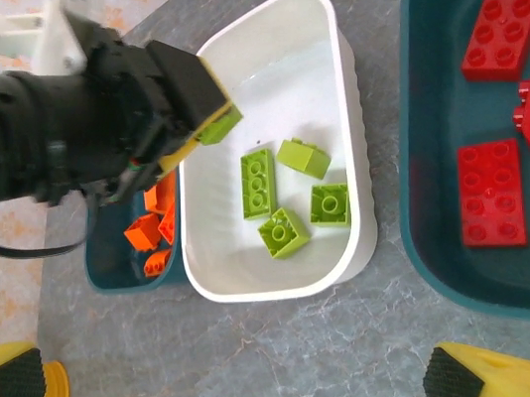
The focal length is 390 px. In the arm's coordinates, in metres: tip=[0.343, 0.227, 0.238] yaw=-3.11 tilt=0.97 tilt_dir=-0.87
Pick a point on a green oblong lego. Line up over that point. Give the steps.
Green oblong lego: at (258, 188)
Going straight down, the gripper lands at: (461, 330)
Offset right in the image ≈ -0.152 m
Offset up in the image ≈ 0.128 m
Image right, in the arm's axes = (cos(yaw), sin(yaw)) = (cos(-3.11), sin(-3.11)) = (-1.000, -0.032)
Image up, in the arm's axes = (-sin(yaw), cos(yaw)) = (0.032, -1.000)
Move = offset right × image right + offset up × image up = -0.152 × (-1.000, -0.032) + 0.128 × (0.032, -1.000) = (0.156, -0.123) m
Target = tip + move = (0.343, 0.227) + (0.156, -0.123) = (0.499, 0.104) m
Length of the move = √(0.156² + (-0.123)²) = 0.199 m
Already lined up (within 0.02 m)? 0.199 ≥ 0.02, so no
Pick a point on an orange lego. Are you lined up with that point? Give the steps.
Orange lego: at (143, 234)
Going straight down, the gripper lands at: (461, 330)
Offset right in the image ≈ -0.301 m
Offset up in the image ≈ 0.100 m
Image right, in the arm's axes = (cos(yaw), sin(yaw)) = (cos(-3.11), sin(-3.11)) = (-1.000, -0.032)
Image up, in the arm's axes = (-sin(yaw), cos(yaw)) = (0.032, -1.000)
Move = offset right × image right + offset up × image up = -0.301 × (-1.000, -0.032) + 0.100 × (0.032, -1.000) = (0.304, -0.090) m
Target = tip + move = (0.343, 0.227) + (0.304, -0.090) = (0.647, 0.137) m
Length of the move = √(0.304² + (-0.090)²) = 0.317 m
Lined up (within 0.02 m)? 0.317 ≥ 0.02, so no
